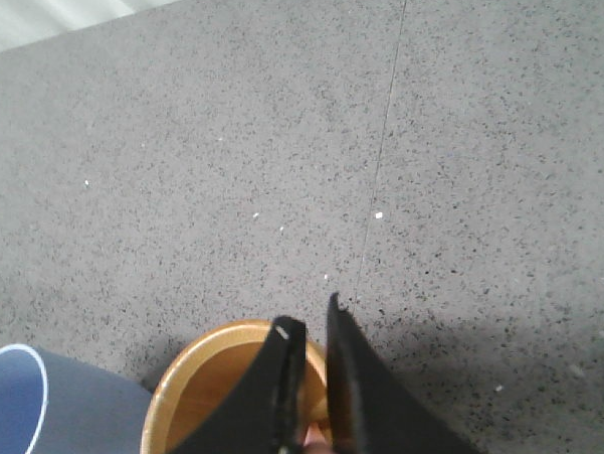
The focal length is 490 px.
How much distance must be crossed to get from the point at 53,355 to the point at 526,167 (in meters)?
0.298

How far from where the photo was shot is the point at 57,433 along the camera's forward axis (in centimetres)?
25.7

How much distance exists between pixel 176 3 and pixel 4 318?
38.3cm

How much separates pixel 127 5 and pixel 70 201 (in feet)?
0.853

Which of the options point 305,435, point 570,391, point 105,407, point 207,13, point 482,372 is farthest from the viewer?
point 207,13

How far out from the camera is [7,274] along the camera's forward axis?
1.647ft

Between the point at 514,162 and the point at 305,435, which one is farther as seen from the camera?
the point at 514,162

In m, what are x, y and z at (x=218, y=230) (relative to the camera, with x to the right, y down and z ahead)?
(-0.067, 0.002, 0.398)

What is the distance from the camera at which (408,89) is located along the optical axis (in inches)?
14.58

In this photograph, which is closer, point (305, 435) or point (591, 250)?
point (305, 435)

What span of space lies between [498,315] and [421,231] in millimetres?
70

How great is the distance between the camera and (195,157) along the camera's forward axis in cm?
44.7

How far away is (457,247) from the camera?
303 mm

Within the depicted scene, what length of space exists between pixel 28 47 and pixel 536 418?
2.496 ft

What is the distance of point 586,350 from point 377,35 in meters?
0.281

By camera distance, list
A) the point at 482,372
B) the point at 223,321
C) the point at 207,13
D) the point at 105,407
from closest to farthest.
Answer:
the point at 482,372 → the point at 105,407 → the point at 223,321 → the point at 207,13

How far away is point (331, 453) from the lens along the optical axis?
0.086 meters

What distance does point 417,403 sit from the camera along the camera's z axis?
0.077m

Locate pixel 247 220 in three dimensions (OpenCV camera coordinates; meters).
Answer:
(-0.043, -0.005, 0.388)

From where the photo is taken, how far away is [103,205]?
1.570 feet

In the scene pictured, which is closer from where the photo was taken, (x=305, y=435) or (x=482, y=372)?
(x=305, y=435)

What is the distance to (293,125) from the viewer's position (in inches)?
16.07

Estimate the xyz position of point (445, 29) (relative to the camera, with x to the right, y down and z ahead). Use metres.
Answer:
(0.110, -0.151, 0.377)
